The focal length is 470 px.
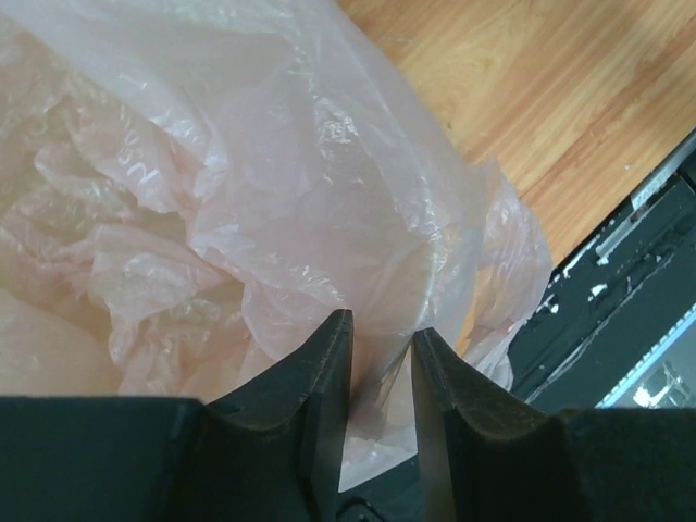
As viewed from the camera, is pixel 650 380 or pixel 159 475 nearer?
pixel 159 475

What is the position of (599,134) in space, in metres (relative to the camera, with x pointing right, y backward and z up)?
(0.222, -0.398, 0.112)

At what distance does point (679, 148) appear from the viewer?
0.40 meters

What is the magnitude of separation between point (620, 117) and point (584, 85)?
44 millimetres

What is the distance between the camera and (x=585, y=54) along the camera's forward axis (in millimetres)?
391

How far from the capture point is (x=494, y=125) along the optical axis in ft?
1.29

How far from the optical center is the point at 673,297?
0.41 meters

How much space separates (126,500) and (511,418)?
0.188 ft

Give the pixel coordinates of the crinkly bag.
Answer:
(273, 185)

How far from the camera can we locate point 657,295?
411mm

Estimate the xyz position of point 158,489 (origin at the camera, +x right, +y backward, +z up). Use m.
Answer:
(-0.013, -0.033, -0.016)

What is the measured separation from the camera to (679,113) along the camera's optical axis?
1.311 ft

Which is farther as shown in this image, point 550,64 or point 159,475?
point 550,64

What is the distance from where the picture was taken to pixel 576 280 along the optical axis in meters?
0.41

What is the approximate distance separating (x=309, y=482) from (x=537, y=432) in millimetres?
46

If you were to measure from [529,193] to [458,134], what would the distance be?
8.1 centimetres

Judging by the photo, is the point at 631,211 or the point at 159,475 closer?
the point at 159,475

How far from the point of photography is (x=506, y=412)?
2.92 inches
